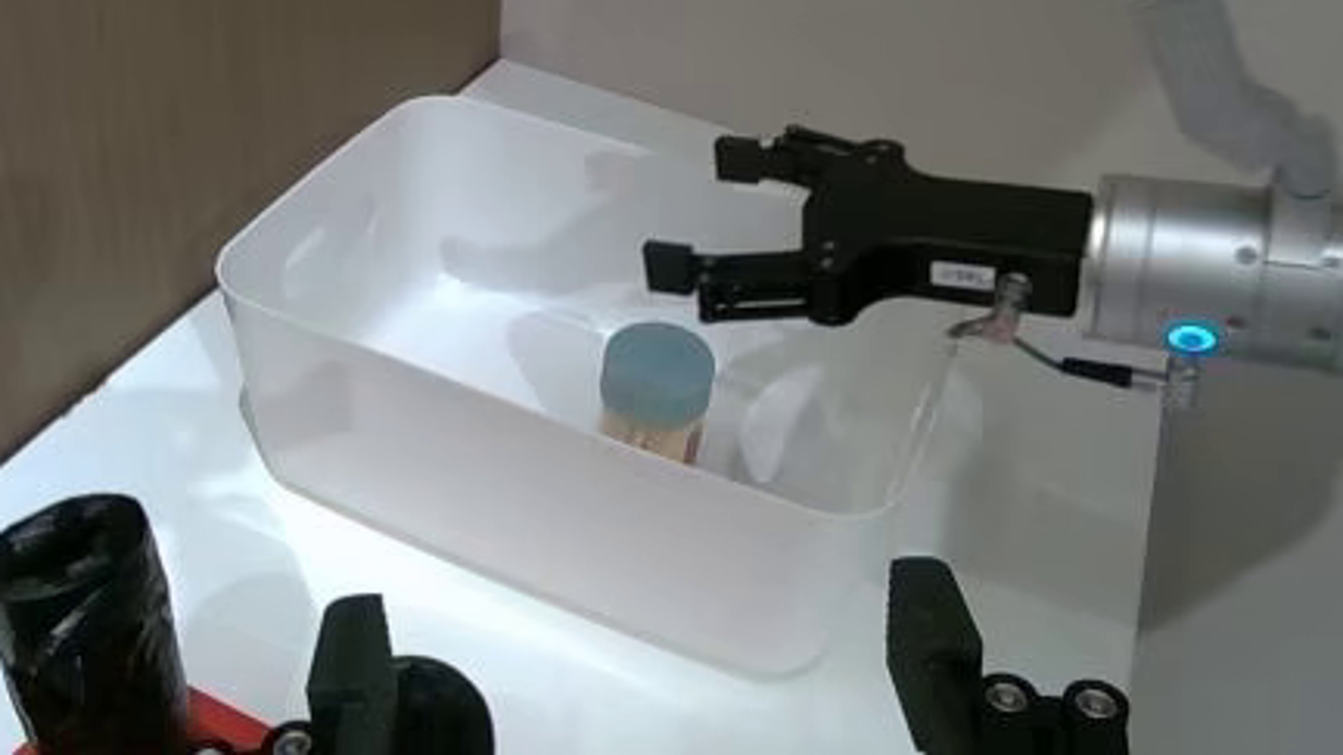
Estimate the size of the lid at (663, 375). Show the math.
Actual size ~ 5.0 cm
Endpoints: (601, 375), (713, 375)
Apparent size = 713 - 601 = 112 px
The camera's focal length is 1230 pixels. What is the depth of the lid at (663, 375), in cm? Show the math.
Distance = focal length * actual size / apparent size = 1230 * 5.0 / 112 = 54.9 cm
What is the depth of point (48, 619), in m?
0.319
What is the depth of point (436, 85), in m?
0.862
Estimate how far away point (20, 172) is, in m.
0.528
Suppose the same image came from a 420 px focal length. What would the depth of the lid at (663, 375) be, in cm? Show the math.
Distance = focal length * actual size / apparent size = 420 * 5.0 / 112 = 18.8 cm
